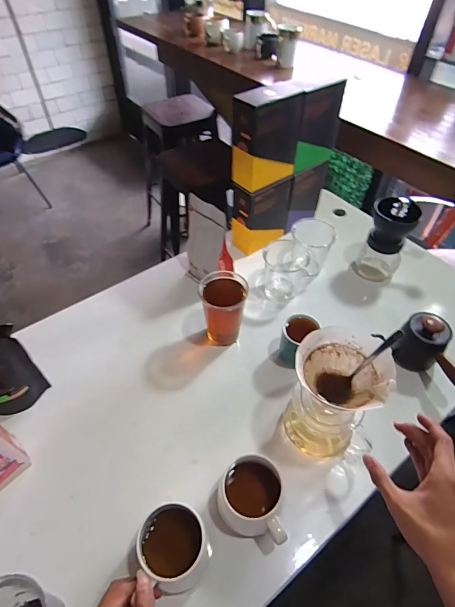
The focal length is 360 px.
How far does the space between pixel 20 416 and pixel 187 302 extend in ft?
1.14

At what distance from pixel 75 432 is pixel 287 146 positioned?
2.140 ft

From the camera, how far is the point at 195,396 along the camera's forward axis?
1.993 ft

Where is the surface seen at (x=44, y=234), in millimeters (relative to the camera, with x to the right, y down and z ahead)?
(-1035, -392, 2050)

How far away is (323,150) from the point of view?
761 mm

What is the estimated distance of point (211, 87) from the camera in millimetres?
2028

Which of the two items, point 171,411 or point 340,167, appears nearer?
point 171,411

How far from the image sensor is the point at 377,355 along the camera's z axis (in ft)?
1.51

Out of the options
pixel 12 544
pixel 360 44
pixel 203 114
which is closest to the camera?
pixel 12 544

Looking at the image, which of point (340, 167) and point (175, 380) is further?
point (340, 167)

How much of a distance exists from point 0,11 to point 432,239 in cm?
245.9

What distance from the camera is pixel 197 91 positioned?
207.1 cm

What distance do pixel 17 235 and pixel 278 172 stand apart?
1.84 meters

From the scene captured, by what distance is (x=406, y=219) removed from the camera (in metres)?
0.68

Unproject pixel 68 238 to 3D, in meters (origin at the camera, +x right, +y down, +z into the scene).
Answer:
(-0.873, -0.357, 1.980)

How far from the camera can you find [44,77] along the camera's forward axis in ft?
7.37

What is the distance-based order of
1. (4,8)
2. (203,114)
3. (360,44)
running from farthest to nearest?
(4,8)
(203,114)
(360,44)

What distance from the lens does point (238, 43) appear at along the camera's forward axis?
45.29 inches

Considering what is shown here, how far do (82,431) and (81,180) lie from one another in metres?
2.30

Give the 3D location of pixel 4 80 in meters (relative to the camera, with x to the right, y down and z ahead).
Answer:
(-1.338, -1.335, 2.168)

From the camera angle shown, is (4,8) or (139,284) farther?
(4,8)

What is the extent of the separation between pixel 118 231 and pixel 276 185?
160.2 cm

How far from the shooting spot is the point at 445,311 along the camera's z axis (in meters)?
0.75
